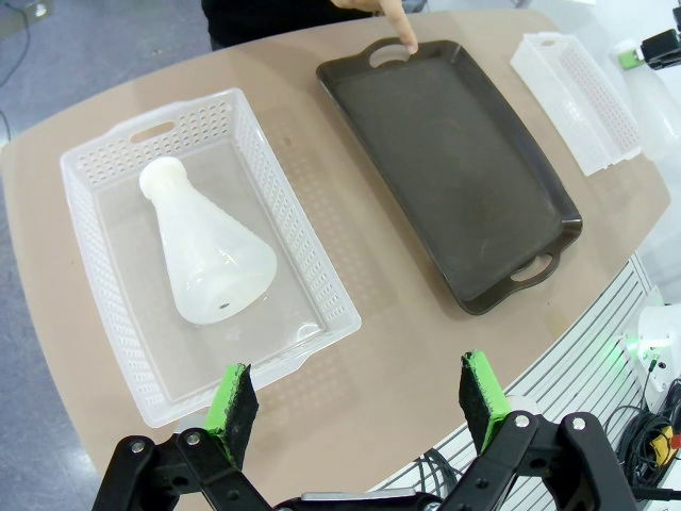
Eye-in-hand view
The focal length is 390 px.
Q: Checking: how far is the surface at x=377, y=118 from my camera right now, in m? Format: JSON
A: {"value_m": 0.503}
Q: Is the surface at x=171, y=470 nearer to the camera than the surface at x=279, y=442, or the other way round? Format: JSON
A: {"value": "surface at x=171, y=470"}
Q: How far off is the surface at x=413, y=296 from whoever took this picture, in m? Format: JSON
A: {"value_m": 0.446}
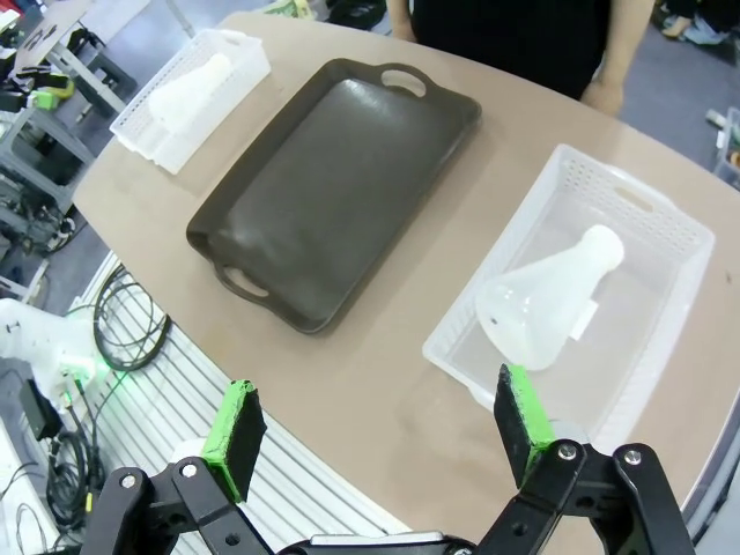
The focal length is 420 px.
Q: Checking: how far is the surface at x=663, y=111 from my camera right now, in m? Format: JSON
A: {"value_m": 1.375}
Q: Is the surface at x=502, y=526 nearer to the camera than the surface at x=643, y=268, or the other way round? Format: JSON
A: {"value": "surface at x=502, y=526"}
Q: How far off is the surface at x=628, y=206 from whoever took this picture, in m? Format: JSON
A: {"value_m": 0.420}
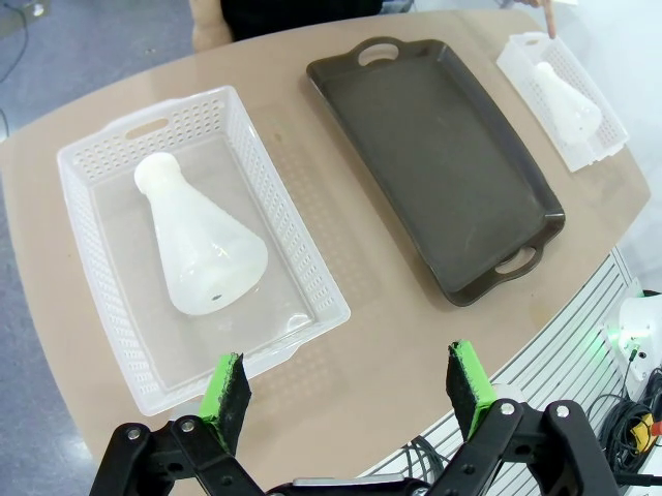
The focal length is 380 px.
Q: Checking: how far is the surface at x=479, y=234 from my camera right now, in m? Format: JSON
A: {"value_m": 0.495}
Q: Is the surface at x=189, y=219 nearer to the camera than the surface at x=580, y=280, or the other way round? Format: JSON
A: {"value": "surface at x=189, y=219"}
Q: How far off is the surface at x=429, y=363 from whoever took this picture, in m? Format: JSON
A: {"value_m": 0.429}
